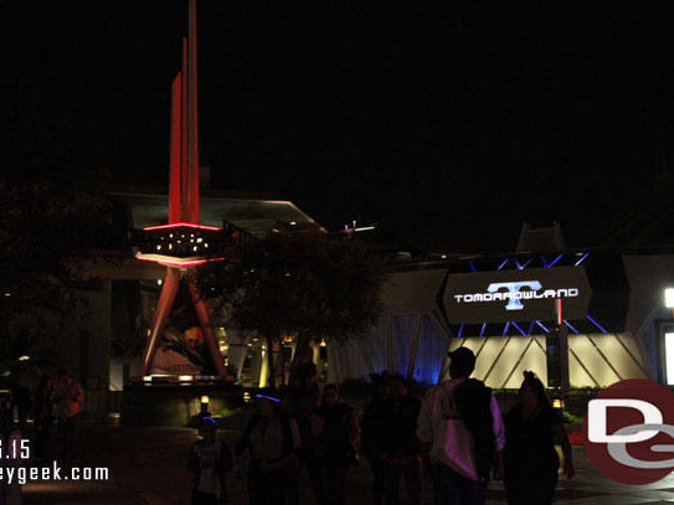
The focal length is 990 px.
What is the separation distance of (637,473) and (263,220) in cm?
4066

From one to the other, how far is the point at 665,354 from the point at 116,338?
1656 inches

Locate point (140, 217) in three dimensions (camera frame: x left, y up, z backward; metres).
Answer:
(10.67, 1.89, -54.02)

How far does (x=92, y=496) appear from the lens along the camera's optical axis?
14.1 m

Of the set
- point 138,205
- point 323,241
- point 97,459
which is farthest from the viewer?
point 138,205

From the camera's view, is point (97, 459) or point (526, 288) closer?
point (97, 459)

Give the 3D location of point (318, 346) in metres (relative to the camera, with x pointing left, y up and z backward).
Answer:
(1.24, -6.27, -66.11)

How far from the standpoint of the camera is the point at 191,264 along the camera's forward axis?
3846 centimetres

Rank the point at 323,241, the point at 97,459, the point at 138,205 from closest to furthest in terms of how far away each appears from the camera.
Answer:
the point at 97,459 < the point at 323,241 < the point at 138,205

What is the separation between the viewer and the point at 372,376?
11225 millimetres

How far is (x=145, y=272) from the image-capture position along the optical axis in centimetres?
5359

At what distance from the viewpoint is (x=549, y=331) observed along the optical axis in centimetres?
3927

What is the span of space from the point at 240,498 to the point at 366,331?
91.2 feet

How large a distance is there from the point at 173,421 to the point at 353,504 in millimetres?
23184

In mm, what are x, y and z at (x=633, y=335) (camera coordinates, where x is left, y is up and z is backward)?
(-11301, -3169, -38058)

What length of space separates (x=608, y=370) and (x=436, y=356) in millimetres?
7546

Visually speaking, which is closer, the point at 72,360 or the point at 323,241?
the point at 323,241

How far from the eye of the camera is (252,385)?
6943 cm

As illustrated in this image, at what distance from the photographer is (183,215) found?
3852 cm

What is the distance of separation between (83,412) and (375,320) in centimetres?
1577

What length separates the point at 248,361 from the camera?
257 feet

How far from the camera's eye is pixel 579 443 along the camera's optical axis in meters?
24.8
